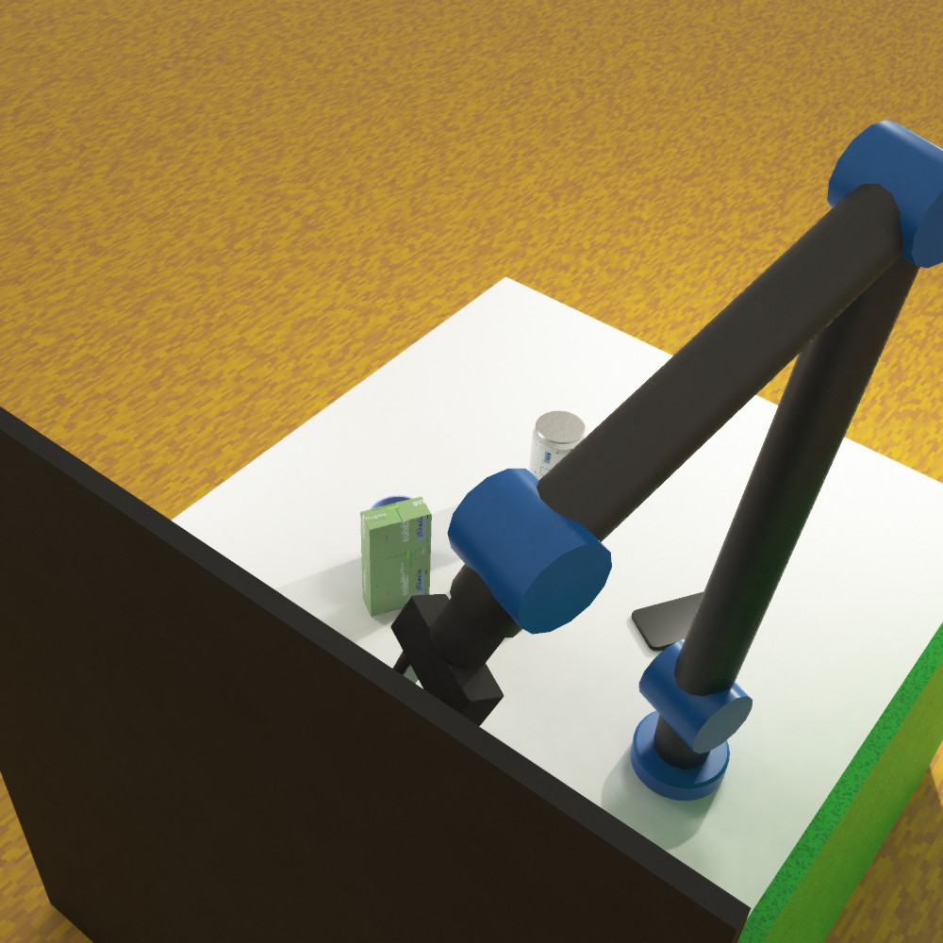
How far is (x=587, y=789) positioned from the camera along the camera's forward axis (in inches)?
62.41

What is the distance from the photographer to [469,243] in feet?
11.90

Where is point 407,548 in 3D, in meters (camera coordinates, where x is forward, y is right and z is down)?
(1.707, -0.086, 0.104)

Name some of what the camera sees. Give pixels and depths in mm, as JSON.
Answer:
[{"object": "box", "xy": [395, 554], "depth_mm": 1706}]

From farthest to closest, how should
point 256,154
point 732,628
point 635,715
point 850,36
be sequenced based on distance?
point 850,36 > point 256,154 > point 635,715 > point 732,628

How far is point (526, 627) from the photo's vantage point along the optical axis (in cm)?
100.2

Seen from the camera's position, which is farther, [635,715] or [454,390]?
[454,390]

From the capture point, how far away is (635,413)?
3.383 feet

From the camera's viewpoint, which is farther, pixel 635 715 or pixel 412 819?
pixel 635 715

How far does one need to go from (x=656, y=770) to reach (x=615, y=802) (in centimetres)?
6.5

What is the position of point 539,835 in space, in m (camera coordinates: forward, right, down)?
(0.939, 0.051, 0.270)

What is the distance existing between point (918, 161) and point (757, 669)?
0.85 metres

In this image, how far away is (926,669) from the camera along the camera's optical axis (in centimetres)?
128.1

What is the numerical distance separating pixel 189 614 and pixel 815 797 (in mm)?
874

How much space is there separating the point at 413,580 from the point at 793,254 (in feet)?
2.74

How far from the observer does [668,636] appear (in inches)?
69.26

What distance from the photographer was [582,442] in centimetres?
104.3

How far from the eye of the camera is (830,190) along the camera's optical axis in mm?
1135
